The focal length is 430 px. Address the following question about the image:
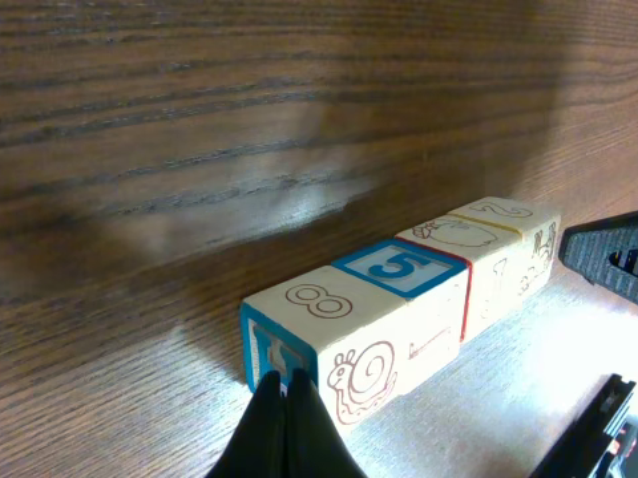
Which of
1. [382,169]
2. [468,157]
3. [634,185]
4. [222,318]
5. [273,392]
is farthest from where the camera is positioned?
[634,185]

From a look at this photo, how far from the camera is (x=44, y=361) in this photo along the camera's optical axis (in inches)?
3.23

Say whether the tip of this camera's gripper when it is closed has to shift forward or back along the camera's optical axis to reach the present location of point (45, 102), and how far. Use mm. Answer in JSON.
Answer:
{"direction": "back", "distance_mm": 24}

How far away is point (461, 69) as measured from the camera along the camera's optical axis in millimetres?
151

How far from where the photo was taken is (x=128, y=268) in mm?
89

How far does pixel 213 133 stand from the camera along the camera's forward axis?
0.09 meters

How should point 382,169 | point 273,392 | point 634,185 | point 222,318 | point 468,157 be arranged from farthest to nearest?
point 634,185, point 468,157, point 382,169, point 222,318, point 273,392

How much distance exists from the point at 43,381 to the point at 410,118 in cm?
12.2

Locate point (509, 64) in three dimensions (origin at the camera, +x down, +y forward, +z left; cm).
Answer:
(-6.8, 17.1, -7.3)

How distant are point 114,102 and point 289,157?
4.4cm

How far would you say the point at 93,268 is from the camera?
0.08 m

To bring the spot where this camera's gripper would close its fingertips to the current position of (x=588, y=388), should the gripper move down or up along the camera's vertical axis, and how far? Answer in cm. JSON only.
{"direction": "down", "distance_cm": 11.1}

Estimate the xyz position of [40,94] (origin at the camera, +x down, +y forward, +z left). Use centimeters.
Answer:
(-2.5, 7.0, 4.8)

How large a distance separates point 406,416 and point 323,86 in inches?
5.78

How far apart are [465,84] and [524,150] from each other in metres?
0.06

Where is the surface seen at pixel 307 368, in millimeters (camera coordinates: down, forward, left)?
(29, 95, 3)

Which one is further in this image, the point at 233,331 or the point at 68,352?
the point at 233,331

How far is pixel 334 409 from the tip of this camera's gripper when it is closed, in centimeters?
1.3

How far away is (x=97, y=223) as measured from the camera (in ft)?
0.27

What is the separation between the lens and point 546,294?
0.27 metres

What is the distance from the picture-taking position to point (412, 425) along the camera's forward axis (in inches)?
7.86

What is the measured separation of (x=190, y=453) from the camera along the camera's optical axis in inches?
4.50

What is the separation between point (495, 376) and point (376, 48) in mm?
205

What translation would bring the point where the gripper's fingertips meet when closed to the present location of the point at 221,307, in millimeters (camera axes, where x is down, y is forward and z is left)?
(-17, 14, 17)

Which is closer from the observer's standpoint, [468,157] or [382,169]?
[382,169]

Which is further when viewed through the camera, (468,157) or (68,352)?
(468,157)

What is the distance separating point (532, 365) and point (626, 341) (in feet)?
0.93
